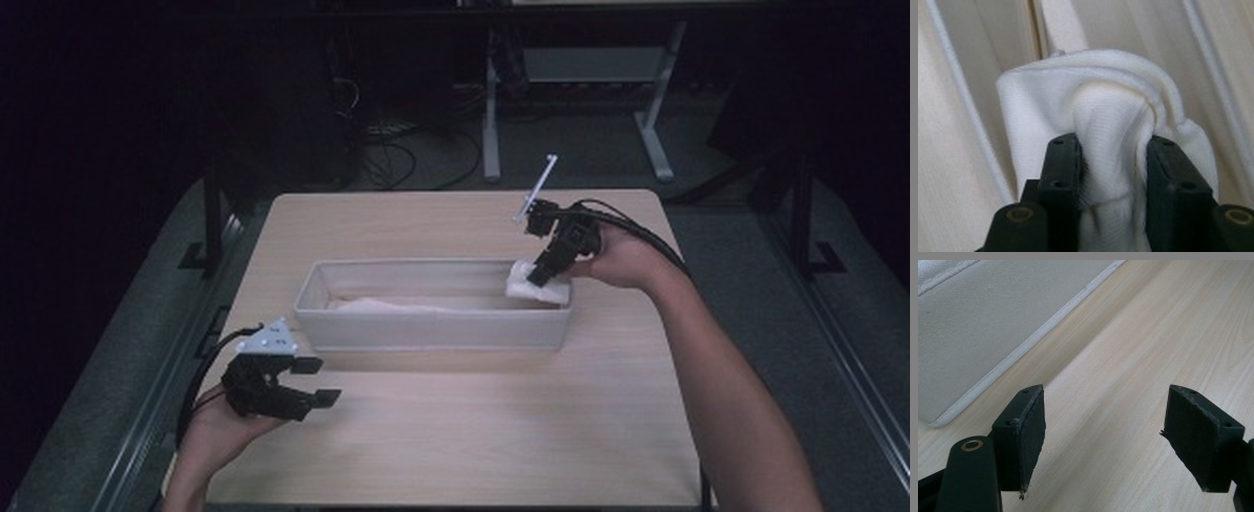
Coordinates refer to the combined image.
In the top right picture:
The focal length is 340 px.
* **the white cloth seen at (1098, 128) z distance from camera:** 3.9 inches
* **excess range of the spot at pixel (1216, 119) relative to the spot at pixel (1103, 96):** 5.4 inches
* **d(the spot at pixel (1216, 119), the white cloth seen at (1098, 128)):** 6.5 inches
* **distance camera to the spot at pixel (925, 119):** 9.3 inches
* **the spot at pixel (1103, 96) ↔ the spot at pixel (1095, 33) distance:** 5.6 inches
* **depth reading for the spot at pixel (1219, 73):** 9.5 inches
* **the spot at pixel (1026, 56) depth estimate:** 9.1 inches
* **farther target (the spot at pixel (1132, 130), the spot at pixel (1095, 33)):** the spot at pixel (1095, 33)
